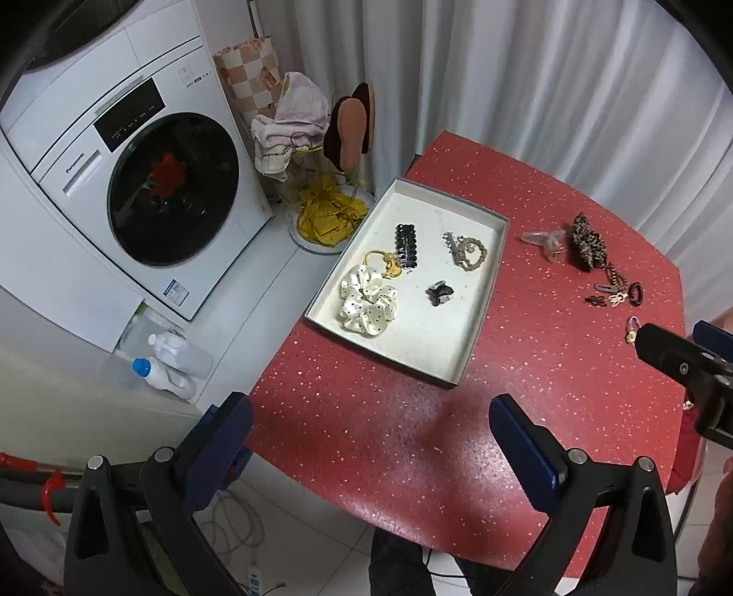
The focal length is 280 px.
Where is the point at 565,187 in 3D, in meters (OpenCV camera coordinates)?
(0.458, -0.294, 0.496)

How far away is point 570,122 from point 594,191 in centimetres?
21.8

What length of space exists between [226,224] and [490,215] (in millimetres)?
908

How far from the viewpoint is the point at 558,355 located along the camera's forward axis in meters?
0.348

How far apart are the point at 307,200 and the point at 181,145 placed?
630mm

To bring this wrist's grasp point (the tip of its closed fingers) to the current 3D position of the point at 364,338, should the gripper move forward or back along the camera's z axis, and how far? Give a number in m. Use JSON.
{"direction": "forward", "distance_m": 0.239}

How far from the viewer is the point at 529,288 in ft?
1.292

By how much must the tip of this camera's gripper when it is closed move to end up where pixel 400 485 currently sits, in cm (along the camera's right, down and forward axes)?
(3.8, 17.2, 16.6)

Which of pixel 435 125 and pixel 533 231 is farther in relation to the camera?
pixel 435 125

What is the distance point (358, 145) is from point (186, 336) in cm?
96.1

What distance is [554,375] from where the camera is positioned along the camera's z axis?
33.7 cm

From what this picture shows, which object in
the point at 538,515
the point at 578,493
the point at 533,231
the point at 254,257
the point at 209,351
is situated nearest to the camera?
the point at 578,493

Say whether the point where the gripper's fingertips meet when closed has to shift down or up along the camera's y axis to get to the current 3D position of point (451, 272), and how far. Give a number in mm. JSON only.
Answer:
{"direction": "up", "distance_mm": 96}

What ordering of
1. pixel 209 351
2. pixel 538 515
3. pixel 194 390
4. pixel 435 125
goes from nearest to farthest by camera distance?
pixel 538 515 → pixel 435 125 → pixel 194 390 → pixel 209 351

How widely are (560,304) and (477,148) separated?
1.346ft

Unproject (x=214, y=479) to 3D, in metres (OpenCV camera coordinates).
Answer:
(-0.051, 0.054, 0.071)

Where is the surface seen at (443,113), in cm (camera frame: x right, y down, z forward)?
(22.2, -60.2, 67.8)

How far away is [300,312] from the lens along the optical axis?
1023 mm

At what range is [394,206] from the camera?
18.10 inches

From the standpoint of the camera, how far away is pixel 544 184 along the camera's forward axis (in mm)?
497

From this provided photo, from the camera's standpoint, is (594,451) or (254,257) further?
(254,257)

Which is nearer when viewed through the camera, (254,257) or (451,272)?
(451,272)

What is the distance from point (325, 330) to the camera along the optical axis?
37.8cm

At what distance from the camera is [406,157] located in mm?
950

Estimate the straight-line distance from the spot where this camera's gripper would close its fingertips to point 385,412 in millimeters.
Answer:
222

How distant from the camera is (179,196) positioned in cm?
66.9

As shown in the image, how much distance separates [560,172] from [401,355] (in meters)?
0.754
